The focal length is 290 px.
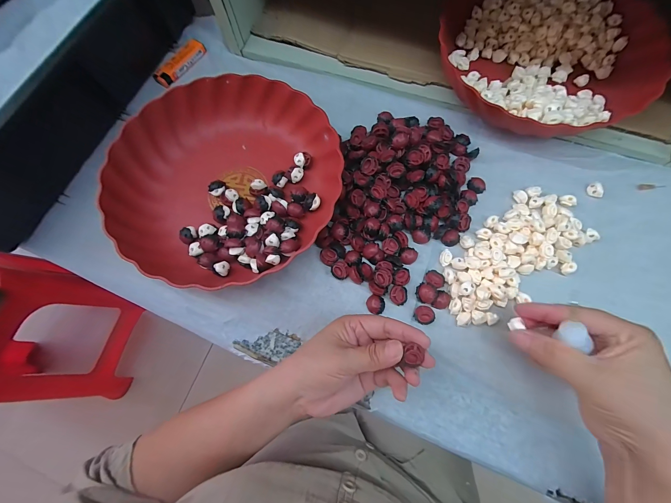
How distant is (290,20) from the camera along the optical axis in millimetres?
401

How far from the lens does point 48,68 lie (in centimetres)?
28.6

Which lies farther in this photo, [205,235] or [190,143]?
[190,143]

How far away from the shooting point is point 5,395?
2.502 feet

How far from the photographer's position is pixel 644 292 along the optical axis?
11.62 inches

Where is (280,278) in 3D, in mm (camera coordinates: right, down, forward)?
(-58, 29, 307)

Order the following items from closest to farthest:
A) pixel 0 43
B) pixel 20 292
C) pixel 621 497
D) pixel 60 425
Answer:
pixel 621 497 < pixel 0 43 < pixel 20 292 < pixel 60 425

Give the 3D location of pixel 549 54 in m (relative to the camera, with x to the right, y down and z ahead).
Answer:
(0.267, -0.247, 0.359)

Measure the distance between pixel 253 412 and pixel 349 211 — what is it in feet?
0.699

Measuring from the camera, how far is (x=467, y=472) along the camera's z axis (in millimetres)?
353

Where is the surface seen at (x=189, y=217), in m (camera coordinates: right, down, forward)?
(-0.177, -0.042, 0.350)

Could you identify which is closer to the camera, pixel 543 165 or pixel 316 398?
pixel 316 398

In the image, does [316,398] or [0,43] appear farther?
[0,43]

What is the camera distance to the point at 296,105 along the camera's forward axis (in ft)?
1.083

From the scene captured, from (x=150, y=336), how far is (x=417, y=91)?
3.629 ft

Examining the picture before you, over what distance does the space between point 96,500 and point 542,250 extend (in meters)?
0.447

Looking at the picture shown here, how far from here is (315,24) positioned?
0.400 metres

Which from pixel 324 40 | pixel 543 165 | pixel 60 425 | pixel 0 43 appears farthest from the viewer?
pixel 60 425

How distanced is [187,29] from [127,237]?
1.134ft

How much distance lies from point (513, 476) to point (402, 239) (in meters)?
0.233

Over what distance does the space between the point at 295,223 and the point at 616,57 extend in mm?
444

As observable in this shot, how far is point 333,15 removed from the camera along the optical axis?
414mm

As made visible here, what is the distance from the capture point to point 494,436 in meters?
0.265
